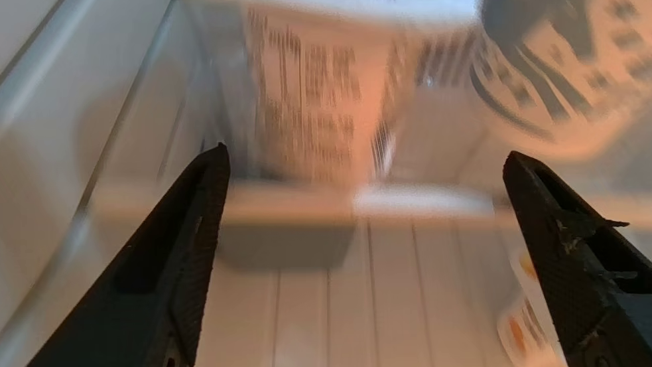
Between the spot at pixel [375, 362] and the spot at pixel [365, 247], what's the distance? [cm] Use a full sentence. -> Going straight from the spot at pixel [375, 362] to the spot at pixel [365, 247] covers 6.8 cm.
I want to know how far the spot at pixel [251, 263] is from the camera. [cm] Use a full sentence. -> The depth of the spot at pixel [251, 263] is 26.2 cm.
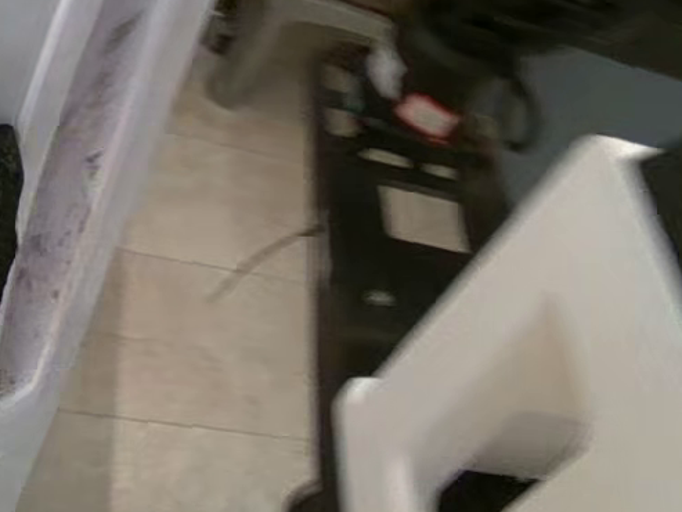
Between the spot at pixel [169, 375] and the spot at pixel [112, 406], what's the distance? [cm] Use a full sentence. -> Going straight from the spot at pixel [169, 375] to the spot at pixel [112, 406] covers 13.9 cm.
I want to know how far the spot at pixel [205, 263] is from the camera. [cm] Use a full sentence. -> The depth of the spot at pixel [205, 263] is 196.9 cm.
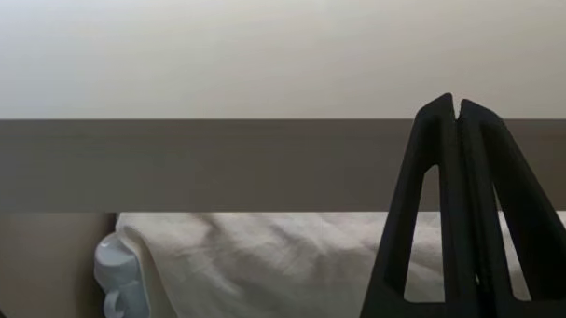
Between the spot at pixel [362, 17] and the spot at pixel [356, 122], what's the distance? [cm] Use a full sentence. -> Going straight from the spot at pixel [362, 17] to the spot at pixel [356, 122] covers 12.1 cm.
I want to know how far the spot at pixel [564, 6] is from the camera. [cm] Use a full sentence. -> The depth of the spot at pixel [564, 6] is 45.0 cm.
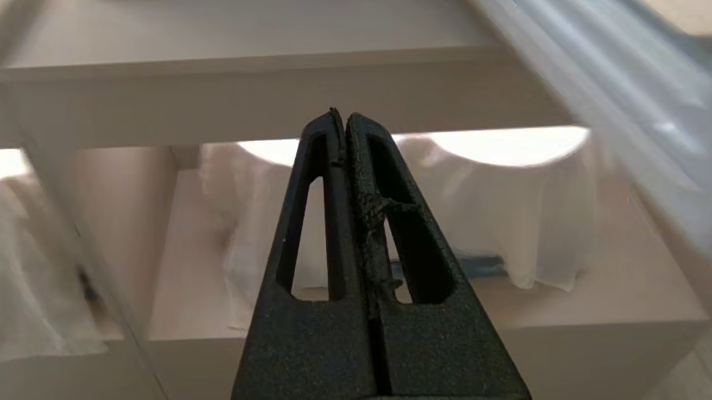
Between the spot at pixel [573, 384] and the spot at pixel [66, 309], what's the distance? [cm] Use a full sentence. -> Going straight from the spot at pixel [573, 384] to the spot at pixel [66, 309] covers 82.8 cm.
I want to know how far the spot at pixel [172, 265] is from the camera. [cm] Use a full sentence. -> The depth of the spot at pixel [172, 265] is 88.4 cm.
